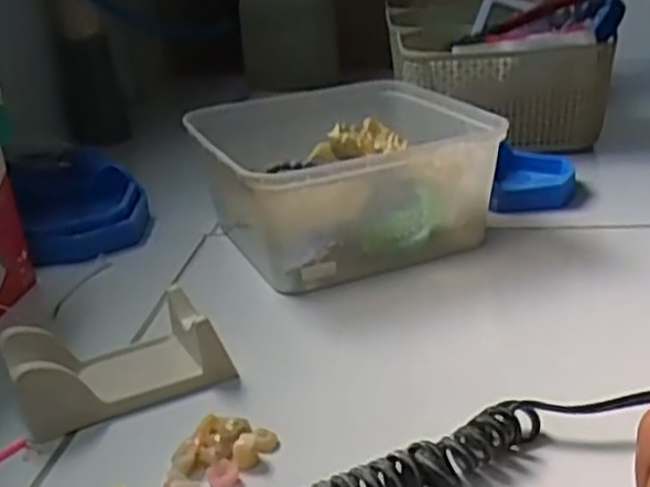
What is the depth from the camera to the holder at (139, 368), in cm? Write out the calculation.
Edges: (15, 392), (213, 326)
Real span across the line of sight ≈ 9.3 cm
Span in the image = √((213 - 15)² + (392 - 326)²) = 209 px
Focal length ≈ 800 px
Distance = focal length · real span / span in the image = 800 · 9.3 / 209 = 35.6 cm
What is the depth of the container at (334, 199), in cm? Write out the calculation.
Edges: (207, 182), (509, 125)
Real span across the line of sight ≈ 19.4 cm
Span in the image = √((509 - 207)² + (182 - 125)²) = 307 px
Distance = focal length · real span / span in the image = 800 · 19.4 / 307 = 50.6 cm
